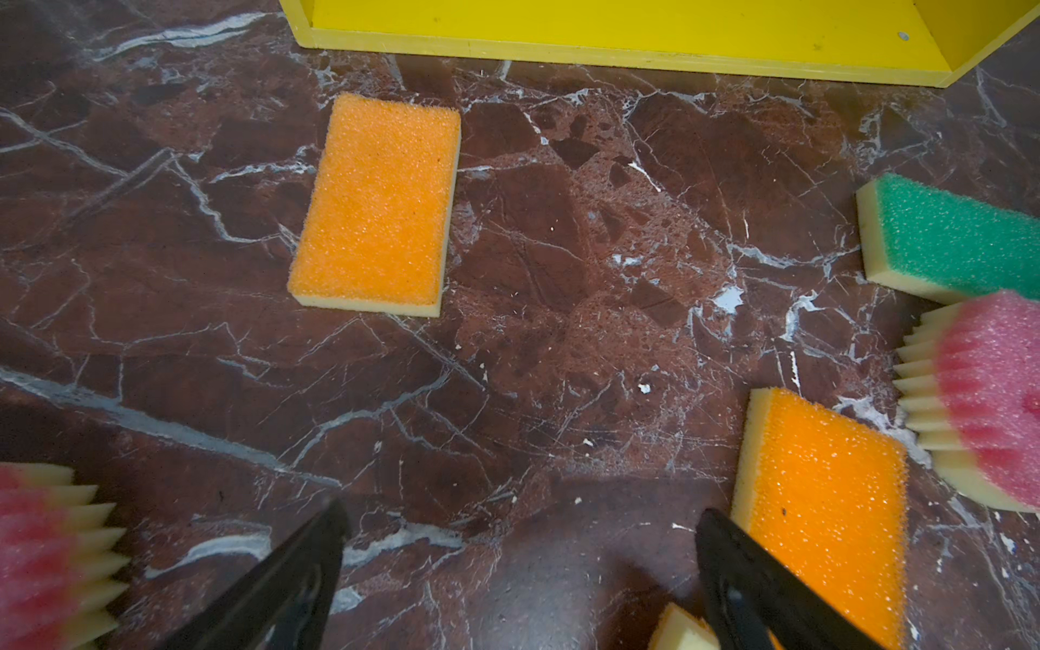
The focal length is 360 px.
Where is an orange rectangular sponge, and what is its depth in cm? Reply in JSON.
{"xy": [374, 240], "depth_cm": 18.2}
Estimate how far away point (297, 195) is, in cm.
20.7
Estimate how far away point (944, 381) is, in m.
0.199
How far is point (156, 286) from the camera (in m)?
0.182
